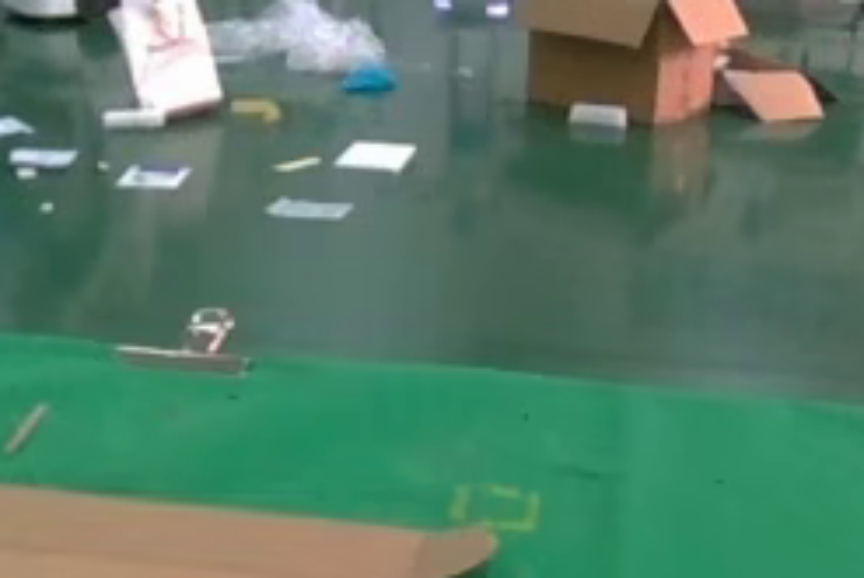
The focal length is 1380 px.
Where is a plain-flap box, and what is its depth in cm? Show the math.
Pixel: (638, 54)
Edge pixels: (531, 45), (716, 58)
Size in pixels = sqrt((716 - 531)**2 + (58 - 45)**2) = 185 px
Actual size ~ 55.9 cm
Distance = focal length * actual size / size in pixels = 1380 * 55.9 / 185 = 417.0 cm
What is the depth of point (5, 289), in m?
2.781
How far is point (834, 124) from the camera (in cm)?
414.6
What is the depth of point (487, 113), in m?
4.076
